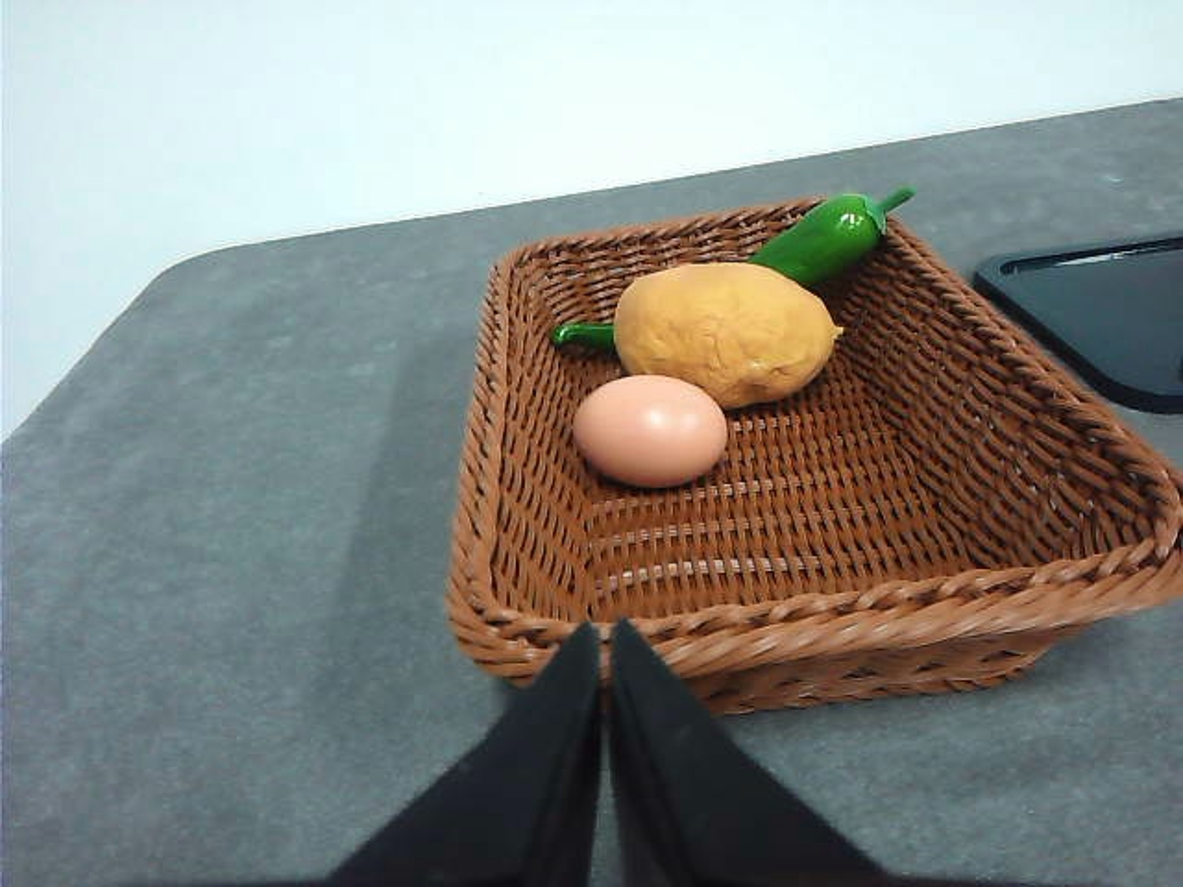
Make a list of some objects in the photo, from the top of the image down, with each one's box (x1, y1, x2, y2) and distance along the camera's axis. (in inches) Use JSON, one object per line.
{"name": "green pepper", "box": [749, 187, 915, 286], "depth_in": 14.9}
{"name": "brown wicker basket", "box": [447, 200, 1183, 711], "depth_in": 11.8}
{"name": "black tray", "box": [974, 233, 1183, 414], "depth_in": 16.5}
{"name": "yellow potato-shaped object", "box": [614, 262, 841, 408], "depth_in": 13.1}
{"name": "green pepper", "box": [551, 322, 614, 351], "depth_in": 15.8}
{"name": "pink egg", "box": [573, 375, 728, 488], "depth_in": 12.1}

